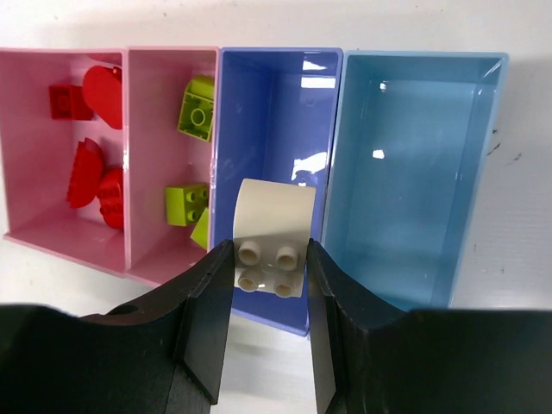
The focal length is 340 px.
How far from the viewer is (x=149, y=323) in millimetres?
58

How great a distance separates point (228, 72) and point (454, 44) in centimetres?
14.4

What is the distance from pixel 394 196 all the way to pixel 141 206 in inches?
7.45

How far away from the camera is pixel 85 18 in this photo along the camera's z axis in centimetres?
32.4

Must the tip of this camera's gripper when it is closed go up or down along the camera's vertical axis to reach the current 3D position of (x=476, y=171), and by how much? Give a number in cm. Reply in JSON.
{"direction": "up", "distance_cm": 3.5}

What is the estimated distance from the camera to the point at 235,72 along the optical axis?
0.699 feet

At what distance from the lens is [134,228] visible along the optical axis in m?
0.257

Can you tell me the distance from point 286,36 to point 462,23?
0.119 metres

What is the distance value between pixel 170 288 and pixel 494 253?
219 mm

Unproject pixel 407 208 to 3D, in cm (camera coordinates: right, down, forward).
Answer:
(8.8, 0.3, 23.9)

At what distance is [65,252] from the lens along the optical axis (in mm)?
284

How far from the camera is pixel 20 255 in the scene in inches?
16.89

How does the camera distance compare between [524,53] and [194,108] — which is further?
[194,108]

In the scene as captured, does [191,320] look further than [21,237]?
No

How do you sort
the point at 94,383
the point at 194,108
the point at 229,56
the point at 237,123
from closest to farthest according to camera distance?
the point at 94,383 < the point at 229,56 < the point at 237,123 < the point at 194,108

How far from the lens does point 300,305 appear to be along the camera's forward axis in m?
0.232

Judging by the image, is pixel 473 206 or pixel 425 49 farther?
pixel 425 49

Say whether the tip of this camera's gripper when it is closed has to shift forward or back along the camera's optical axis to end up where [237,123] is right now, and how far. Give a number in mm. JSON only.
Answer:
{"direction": "forward", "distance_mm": 77}

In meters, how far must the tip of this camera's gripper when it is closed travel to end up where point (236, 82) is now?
0.121

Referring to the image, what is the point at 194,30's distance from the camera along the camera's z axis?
28.2 cm

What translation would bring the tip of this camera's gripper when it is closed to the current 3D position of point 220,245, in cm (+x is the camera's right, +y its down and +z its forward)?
(-2.0, -0.3, -1.2)

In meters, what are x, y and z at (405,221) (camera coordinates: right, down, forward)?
(0.087, 0.012, 0.241)

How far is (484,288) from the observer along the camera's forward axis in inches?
9.11

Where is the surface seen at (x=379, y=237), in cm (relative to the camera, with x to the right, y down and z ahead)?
(7.1, 2.4, 25.0)

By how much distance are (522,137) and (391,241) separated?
105 mm

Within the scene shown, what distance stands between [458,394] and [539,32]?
9.70 inches

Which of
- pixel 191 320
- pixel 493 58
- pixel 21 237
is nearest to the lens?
pixel 191 320
